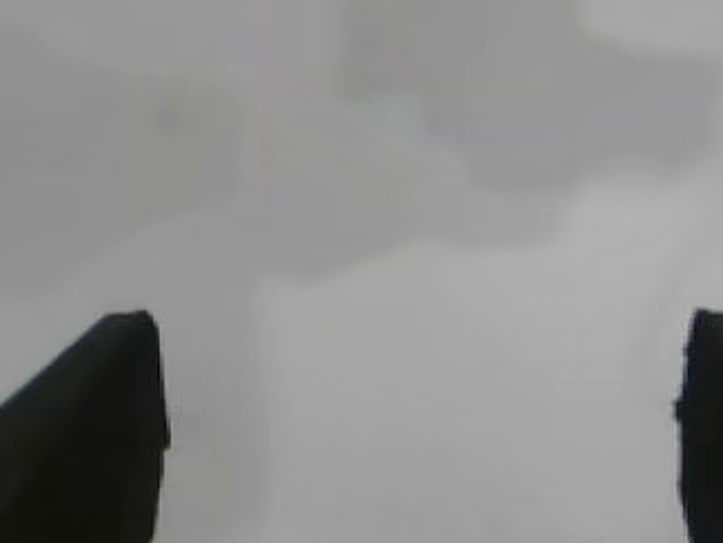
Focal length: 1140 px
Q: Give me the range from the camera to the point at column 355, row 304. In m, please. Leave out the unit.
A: 0.233
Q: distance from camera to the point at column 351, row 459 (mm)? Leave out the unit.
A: 250
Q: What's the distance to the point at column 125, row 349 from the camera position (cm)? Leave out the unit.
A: 11.1
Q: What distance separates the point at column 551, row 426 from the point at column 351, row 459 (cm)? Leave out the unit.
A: 4.3
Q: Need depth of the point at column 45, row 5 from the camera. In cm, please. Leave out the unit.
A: 20.4
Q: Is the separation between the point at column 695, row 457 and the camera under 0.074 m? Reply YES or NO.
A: NO.
